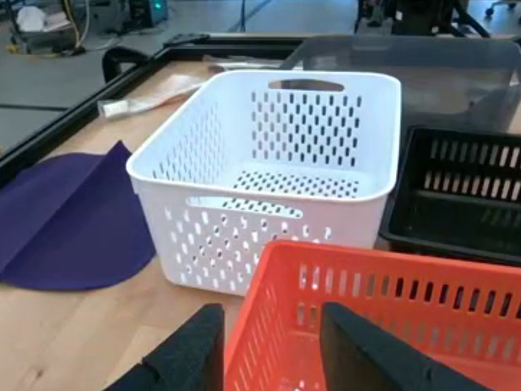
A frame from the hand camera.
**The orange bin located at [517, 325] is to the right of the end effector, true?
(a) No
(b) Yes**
b

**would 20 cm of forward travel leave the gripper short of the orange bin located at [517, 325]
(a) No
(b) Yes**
a

